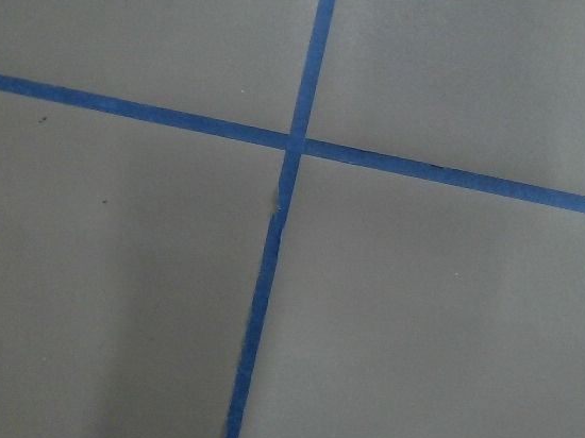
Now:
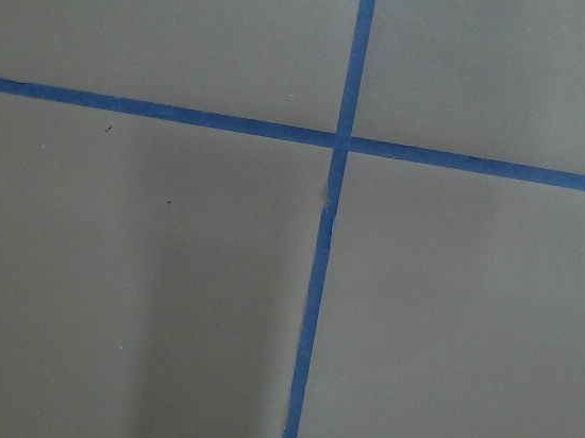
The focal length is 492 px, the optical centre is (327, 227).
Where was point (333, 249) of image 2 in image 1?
[281, 259]
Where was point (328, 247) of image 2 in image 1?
[275, 256]
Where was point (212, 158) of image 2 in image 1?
[154, 155]
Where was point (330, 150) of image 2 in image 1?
[282, 152]
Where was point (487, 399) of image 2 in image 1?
[442, 429]
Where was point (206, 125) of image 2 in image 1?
[149, 120]
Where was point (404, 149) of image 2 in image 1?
[362, 154]
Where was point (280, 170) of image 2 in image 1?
[227, 171]
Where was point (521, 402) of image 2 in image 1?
[478, 434]
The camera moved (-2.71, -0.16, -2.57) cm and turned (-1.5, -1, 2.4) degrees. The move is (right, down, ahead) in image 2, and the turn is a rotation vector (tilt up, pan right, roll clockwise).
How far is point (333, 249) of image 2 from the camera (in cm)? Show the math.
Same point in image 1: (281, 259)
Lens distortion: small
Corrected for the turn = (281, 259) rotated by (1.5, 1, -2.4) degrees = (291, 248)
Disparity in x = 291 - 333 = -42 px
Pixels from centre = 291 - 327 = -36 px
Depth = (focal length × move right - pixels from centre × move ahead) / disparity = (492 × (-2.71) - (-36) × (-2.57)) / (-42) = (-1333.32 - 92.52) / (-42) = -1425.84 / (-42) = 33.9 cm
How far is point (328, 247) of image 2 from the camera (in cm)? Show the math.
Same point in image 1: (275, 256)
Lens distortion: small
Corrected for the turn = (275, 256) rotated by (1.5, 1, -2.4) degrees = (285, 245)
Disparity in x = 285 - 328 = -43 px
Pixels from centre = 285 - 327 = -42 px
Depth = (focal length × move right - pixels from centre × move ahead) / disparity = (492 × (-2.71) - (-42) × (-2.57)) / (-43) = (-1333.32 - 107.94) / (-43) = -1441.26 / (-43) = 33.5 cm
